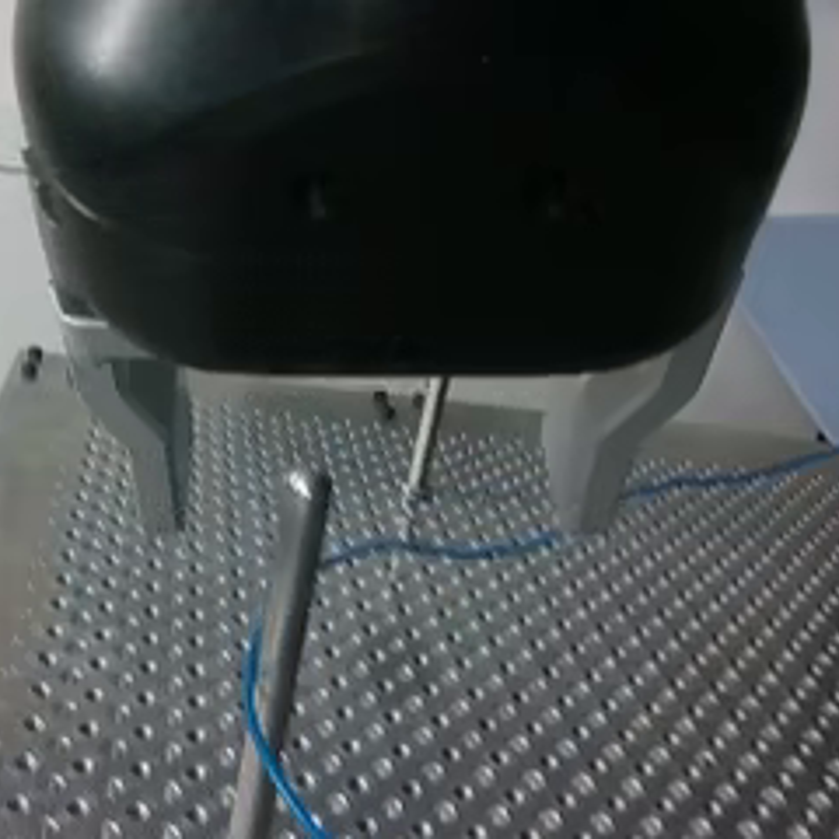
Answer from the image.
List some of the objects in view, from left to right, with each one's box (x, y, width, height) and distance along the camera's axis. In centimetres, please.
metal rod: [227, 472, 105, 367], 25.4 cm
metal rod: [406, 378, 45, 118], 61.3 cm

